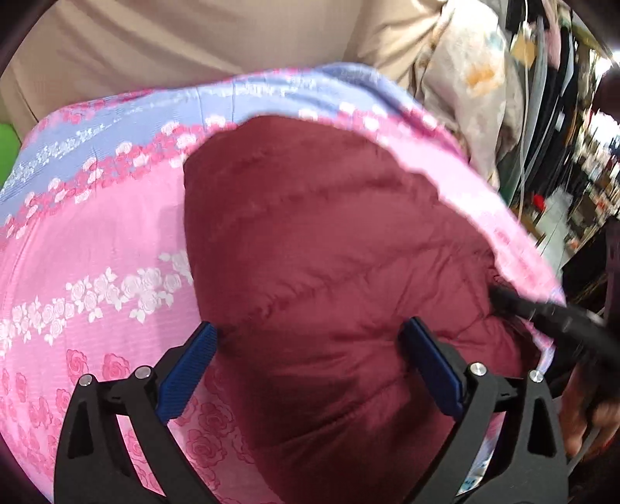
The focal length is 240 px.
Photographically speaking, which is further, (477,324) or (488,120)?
(488,120)

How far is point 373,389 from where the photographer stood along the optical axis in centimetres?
8.6

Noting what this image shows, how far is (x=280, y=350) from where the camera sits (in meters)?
0.096

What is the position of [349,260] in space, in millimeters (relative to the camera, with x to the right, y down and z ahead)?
(19, 3, 117)

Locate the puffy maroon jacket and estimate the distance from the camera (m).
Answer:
(329, 252), 0.116 m

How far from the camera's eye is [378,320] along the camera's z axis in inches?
4.18

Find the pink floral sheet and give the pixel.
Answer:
(89,232)

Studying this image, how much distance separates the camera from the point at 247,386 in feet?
0.318

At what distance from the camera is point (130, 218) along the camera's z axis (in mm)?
245

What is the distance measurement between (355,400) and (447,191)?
41.6cm

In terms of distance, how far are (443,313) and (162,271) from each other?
0.242 meters

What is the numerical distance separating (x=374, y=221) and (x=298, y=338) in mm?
75

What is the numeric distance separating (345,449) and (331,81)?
2.178 ft

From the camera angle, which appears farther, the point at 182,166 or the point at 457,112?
the point at 457,112

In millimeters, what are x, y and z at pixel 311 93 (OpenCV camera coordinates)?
(4, -362, 458)

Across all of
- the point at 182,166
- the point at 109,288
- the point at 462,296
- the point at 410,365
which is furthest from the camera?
the point at 182,166

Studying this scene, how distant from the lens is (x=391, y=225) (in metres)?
0.131

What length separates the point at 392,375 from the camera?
3.59 inches

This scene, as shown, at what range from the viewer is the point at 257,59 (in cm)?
46.6
